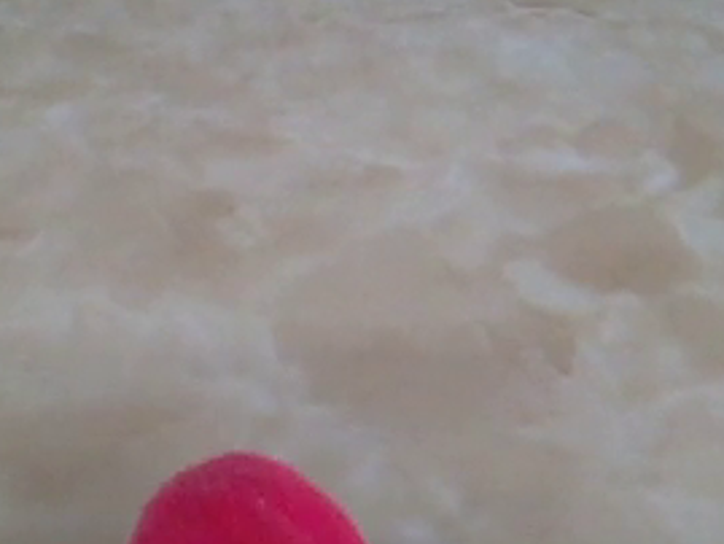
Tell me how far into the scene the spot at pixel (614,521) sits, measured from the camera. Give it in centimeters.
It's roughly 22.0 centimeters from the lens.
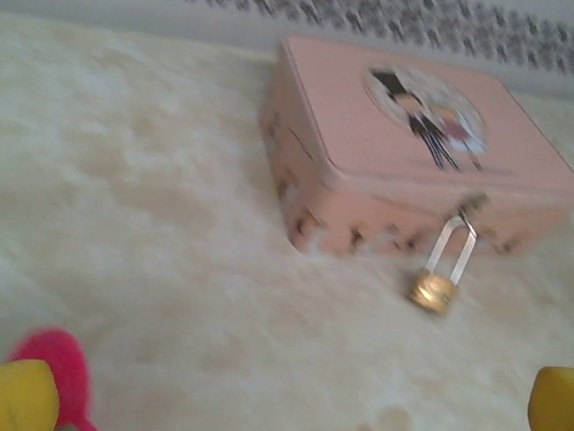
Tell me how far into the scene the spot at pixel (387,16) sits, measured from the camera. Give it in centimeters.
It's roughly 57.9 centimeters from the lens.
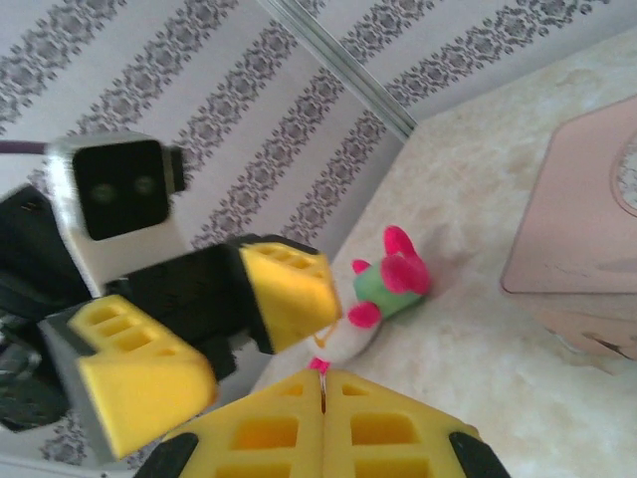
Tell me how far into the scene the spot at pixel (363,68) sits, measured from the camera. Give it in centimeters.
It's roughly 83.9 centimeters from the lens.
